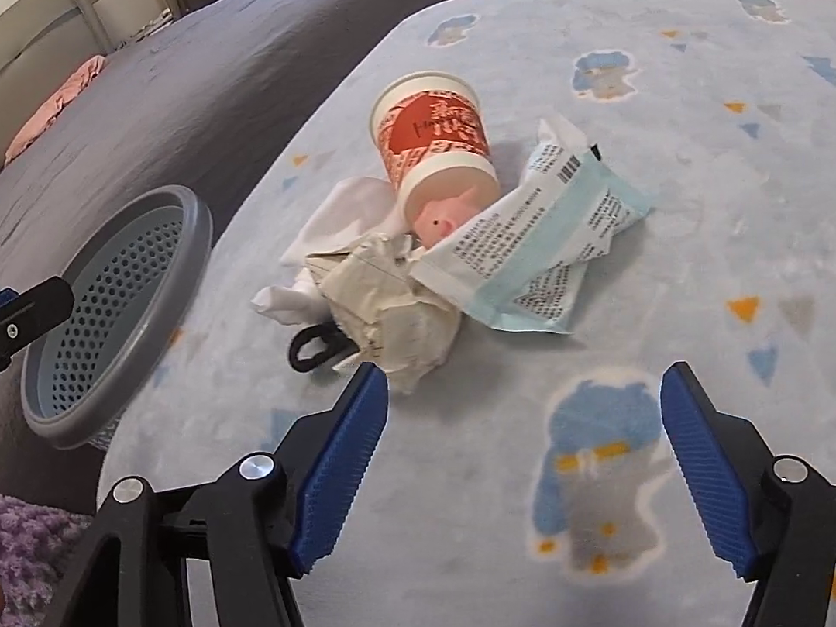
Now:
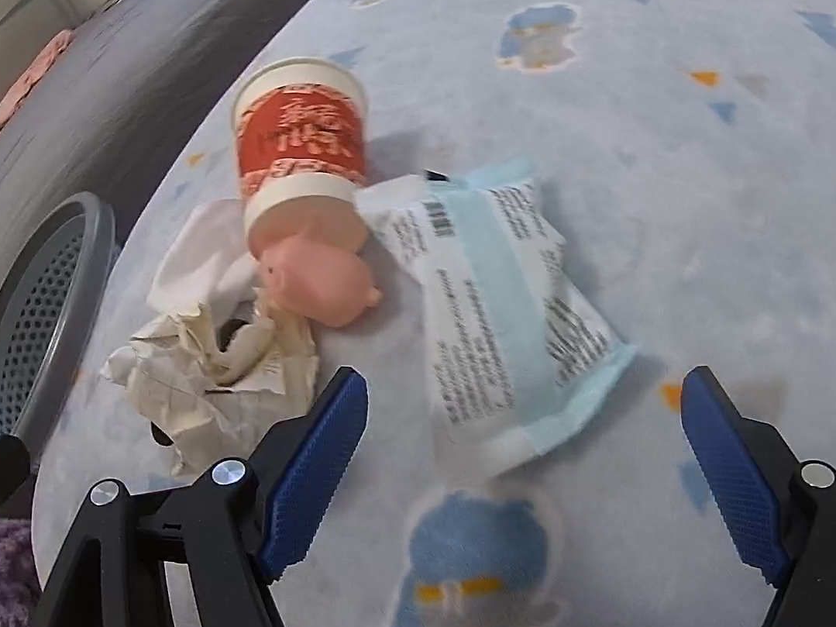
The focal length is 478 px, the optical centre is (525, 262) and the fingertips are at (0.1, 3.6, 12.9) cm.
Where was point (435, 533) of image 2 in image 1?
[570, 414]
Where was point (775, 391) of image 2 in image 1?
[806, 303]
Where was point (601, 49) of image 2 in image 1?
[655, 86]
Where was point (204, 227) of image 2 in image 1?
[346, 199]
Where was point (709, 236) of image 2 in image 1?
[748, 210]
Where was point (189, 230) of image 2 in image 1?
[333, 200]
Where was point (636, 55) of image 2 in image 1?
[682, 91]
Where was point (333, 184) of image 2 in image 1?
[481, 161]
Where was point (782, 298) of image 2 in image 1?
[803, 247]
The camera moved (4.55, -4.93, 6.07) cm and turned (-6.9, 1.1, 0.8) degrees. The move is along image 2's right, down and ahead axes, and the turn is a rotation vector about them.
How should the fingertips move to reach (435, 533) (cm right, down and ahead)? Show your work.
Same point in image 1: (570, 414)
Lens distortion: too large to triangulate
Estimated depth ≈ 13.6 cm
Right of the camera ≈ -2.9 cm
Down from the camera ≈ 8.9 cm
Offset = (right, down, depth) − fingertips = (-2.9, 8.9, 13.6) − (0.1, 3.6, 12.9) = (-3.0, 5.3, 0.7) cm
Is that point where the fingertips would close? no
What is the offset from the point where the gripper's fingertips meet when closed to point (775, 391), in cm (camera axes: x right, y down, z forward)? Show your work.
Same point in image 1: (806, 303)
Lens distortion: noticeable, but triangulation still works here
Without the rotation = (806, 303) rotated by (6.9, -1.1, -0.8) degrees = (793, 241)
Parallax in y = 241 − 391 = -150 px
Pixels from centre = 241 − 262 = -21 px
Depth = (focal length × move down − pixels from centre × move ahead) / parallax = (478 × (-4.93) − (-21) × 6.07) / (-150) = (-2356.54 − (-127.47)) / (-150) = -2229.07 / (-150) = 14.9 cm
Right of the camera ≈ 9.0 cm
Down from the camera ≈ 4.6 cm
Offset = (right, down, depth) − fingertips = (9.0, 4.6, 14.9) − (0.1, 3.6, 12.9) = (8.9, 1.0, 2.0) cm
Is that point where the fingertips would close? no
